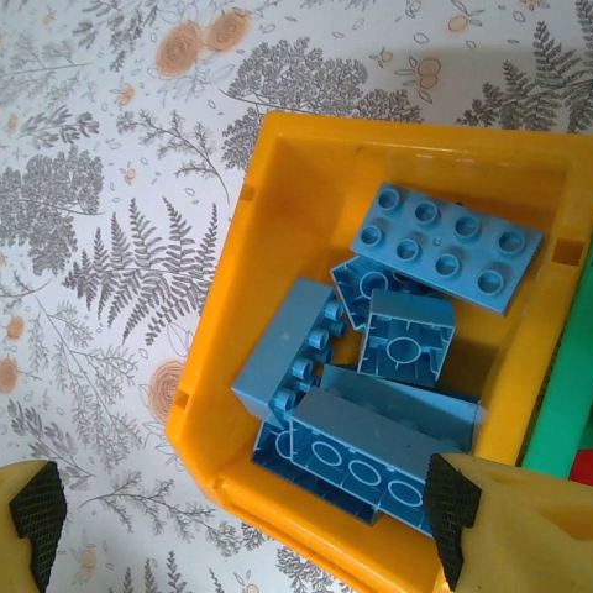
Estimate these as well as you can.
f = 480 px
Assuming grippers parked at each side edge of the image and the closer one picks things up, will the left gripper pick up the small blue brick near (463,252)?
no
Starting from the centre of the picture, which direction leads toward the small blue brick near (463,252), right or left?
right
